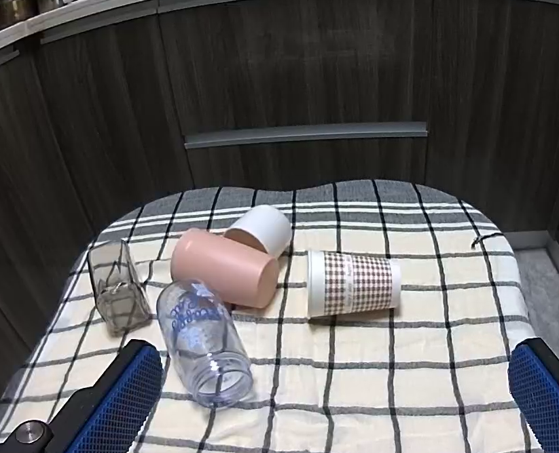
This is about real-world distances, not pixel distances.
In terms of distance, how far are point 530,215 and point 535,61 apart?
0.453 metres

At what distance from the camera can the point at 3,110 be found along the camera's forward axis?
0.815m

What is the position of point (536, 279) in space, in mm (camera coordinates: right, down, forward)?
(728, 154, 1022)

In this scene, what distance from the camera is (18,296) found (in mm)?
880

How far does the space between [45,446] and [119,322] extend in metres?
0.402

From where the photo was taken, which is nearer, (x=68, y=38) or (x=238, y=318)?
(x=238, y=318)

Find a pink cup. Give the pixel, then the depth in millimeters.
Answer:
(223, 266), 442 millimeters

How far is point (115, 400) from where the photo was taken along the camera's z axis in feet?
0.284

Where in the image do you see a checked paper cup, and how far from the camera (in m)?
(352, 285), 0.403 m

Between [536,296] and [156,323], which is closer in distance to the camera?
[156,323]

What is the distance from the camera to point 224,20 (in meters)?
0.823

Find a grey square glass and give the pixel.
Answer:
[117,279]

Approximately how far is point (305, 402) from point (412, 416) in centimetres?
9.8

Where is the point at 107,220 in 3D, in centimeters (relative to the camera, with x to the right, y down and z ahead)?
(-52.7, -1.9, 120.1)

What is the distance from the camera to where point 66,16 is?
80.7 cm

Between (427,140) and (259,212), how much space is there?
2.000 feet

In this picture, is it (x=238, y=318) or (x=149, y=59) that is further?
(x=149, y=59)

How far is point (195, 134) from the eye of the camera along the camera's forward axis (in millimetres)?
1006

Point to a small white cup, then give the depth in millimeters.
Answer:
[260,228], 480 millimeters

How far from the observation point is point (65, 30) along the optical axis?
852mm

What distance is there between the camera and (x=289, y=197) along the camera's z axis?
2.081ft
